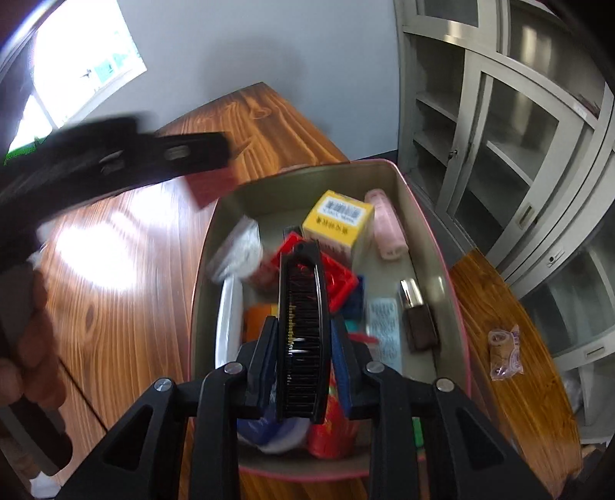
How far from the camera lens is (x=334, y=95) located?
779mm

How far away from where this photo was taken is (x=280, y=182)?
0.761 feet

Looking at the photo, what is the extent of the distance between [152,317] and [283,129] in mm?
363

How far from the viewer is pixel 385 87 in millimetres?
781

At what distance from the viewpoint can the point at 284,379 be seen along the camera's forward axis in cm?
9.0

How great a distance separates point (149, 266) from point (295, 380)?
28.0 centimetres

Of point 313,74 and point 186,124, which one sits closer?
point 186,124

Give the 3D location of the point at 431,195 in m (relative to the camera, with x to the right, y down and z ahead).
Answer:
(0.691, -0.364, 1.103)

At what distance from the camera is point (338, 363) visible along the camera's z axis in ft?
0.256

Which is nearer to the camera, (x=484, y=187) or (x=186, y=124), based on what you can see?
(x=186, y=124)

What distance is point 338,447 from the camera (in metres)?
0.122

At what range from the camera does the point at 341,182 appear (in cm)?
23.7

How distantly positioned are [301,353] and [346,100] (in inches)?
40.67

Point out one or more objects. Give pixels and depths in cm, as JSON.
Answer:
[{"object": "pink-rimmed tin", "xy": [427, 234], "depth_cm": 15.8}, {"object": "wooden table", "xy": [115, 239], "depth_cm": 33.0}, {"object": "yellow box", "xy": [338, 219], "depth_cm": 18.1}, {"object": "black comb", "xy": [304, 308], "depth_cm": 10.9}, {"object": "dark bottle", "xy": [419, 315], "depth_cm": 16.6}]

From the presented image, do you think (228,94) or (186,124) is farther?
(228,94)

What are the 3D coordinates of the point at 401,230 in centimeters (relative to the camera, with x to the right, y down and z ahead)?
(9.2, -3.0, 20.6)

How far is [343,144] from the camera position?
3.280 ft

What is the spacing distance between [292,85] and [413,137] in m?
0.689
